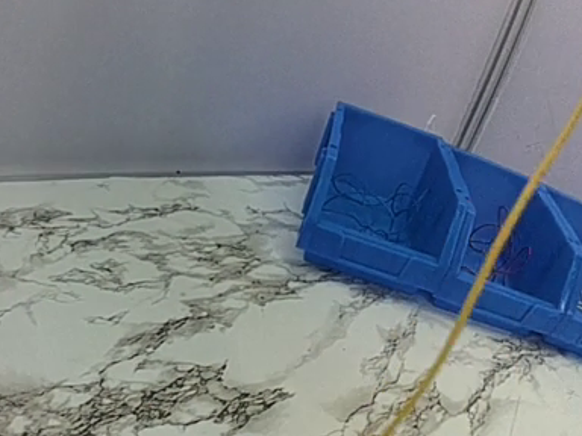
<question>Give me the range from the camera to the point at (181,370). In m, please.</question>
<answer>0.364 m.</answer>
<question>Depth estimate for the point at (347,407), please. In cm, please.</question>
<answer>38.3 cm.</answer>
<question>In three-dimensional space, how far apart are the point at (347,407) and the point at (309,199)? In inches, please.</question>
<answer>9.2 in.</answer>
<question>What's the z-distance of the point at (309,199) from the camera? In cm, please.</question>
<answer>54.3 cm.</answer>
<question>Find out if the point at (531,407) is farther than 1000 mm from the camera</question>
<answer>No.</answer>
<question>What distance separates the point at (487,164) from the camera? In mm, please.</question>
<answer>666 mm.</answer>
